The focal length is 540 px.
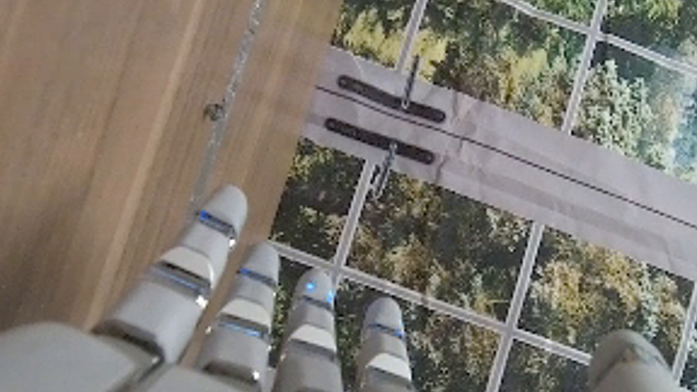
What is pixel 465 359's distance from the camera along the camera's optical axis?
1.839 ft

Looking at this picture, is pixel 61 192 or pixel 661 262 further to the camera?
pixel 661 262

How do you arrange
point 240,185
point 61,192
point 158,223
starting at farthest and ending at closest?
point 240,185 > point 158,223 > point 61,192

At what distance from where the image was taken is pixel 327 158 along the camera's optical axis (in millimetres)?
603

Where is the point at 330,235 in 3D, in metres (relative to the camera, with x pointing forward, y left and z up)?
(0.589, 0.017, -0.043)

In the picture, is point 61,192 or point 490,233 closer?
point 61,192

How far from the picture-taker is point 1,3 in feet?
0.498

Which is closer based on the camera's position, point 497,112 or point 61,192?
point 61,192

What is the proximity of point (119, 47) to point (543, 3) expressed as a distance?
54.0 centimetres

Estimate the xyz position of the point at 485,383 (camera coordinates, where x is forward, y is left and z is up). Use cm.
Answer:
(55.5, -15.1, -19.0)

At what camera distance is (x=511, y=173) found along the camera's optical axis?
0.591 metres

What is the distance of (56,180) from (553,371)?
0.517 m

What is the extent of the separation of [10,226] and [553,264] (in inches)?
20.51

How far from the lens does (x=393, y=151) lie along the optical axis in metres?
0.601

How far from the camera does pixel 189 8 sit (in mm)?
260

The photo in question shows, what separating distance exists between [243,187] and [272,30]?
10.9 centimetres

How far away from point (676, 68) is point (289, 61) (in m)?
0.452

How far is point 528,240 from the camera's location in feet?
1.898

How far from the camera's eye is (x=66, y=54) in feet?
0.598

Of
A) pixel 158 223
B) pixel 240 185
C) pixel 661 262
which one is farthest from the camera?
pixel 661 262

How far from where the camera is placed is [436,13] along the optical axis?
630mm

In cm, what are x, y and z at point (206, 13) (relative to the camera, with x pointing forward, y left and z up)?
(27.8, 6.5, 7.8)

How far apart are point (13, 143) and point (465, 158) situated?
0.485 meters
